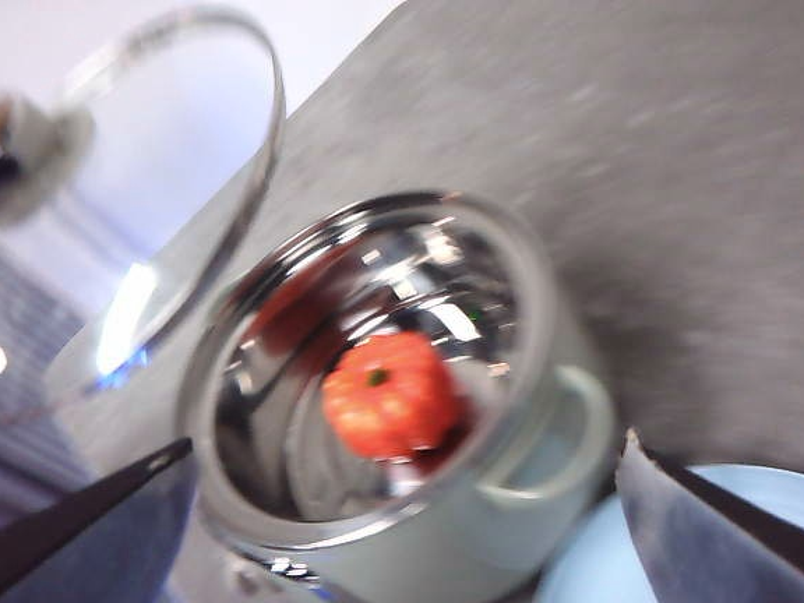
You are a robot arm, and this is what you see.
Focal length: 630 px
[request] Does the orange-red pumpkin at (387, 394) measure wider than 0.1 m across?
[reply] no
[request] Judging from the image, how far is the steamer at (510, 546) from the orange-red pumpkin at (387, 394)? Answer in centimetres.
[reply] 10.4 cm
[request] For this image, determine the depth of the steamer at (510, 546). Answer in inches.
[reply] 12.4 in
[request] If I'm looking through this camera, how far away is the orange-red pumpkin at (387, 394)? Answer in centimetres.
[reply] 35.8 cm
